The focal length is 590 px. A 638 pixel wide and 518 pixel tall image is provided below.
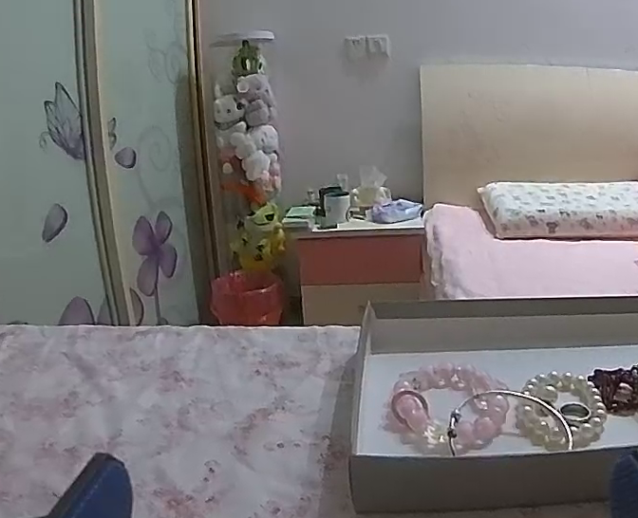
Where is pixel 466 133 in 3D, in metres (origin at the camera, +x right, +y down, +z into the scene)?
(0.559, -0.489, 2.161)

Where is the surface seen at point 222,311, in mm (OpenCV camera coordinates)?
(-346, 185, 2070)

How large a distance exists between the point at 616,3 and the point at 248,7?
59.00 inches

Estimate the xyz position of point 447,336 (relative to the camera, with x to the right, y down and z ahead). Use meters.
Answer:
(0.099, 0.059, 0.440)

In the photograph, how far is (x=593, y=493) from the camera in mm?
250

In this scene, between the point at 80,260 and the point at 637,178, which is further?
the point at 637,178

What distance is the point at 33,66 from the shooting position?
123.2 cm

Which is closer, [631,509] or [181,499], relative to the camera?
[631,509]

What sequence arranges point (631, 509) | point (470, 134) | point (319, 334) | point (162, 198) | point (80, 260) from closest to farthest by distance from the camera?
1. point (631, 509)
2. point (319, 334)
3. point (80, 260)
4. point (162, 198)
5. point (470, 134)

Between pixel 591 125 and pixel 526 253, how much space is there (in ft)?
2.629

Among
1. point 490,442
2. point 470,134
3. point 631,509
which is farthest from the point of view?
point 470,134

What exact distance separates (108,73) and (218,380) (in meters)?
1.421

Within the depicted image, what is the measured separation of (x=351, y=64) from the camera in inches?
87.25

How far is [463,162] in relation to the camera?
2186mm

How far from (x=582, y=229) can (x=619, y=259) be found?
0.232 meters

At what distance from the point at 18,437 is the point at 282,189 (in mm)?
2062

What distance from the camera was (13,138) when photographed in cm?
117.1

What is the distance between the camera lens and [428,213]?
2.151m

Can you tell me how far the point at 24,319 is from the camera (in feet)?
3.943

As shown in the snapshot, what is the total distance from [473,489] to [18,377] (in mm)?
378

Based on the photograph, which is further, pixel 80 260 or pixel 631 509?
pixel 80 260

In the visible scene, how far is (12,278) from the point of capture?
45.99 inches

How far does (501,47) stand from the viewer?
212.1cm
